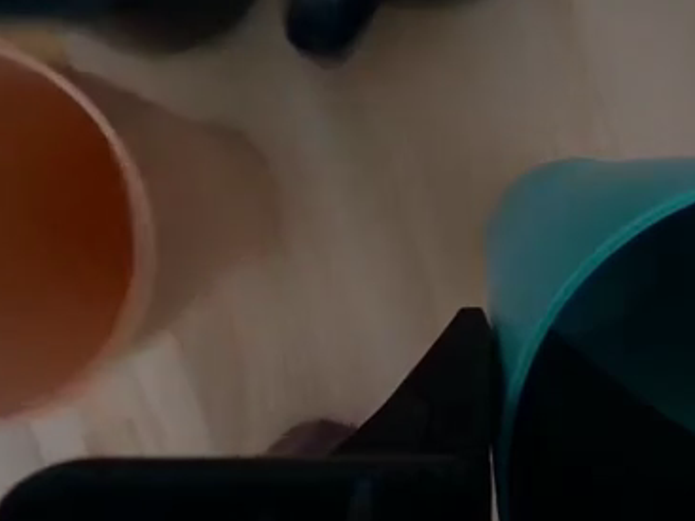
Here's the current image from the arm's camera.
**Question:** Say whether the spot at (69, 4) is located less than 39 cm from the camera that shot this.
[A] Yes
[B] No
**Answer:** [A]

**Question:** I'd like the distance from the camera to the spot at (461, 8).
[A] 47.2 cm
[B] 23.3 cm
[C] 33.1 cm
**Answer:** [B]

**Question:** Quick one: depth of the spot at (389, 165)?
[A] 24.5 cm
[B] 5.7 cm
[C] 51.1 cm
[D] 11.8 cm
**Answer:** [A]

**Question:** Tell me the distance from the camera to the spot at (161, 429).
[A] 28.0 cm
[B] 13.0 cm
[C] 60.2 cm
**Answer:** [A]

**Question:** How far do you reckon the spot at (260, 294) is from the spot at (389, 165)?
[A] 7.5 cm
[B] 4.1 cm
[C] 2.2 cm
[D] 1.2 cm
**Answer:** [A]

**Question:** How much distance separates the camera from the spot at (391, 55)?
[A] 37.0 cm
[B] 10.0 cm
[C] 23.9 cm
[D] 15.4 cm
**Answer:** [C]

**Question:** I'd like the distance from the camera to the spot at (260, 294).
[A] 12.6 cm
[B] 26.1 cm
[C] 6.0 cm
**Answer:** [B]

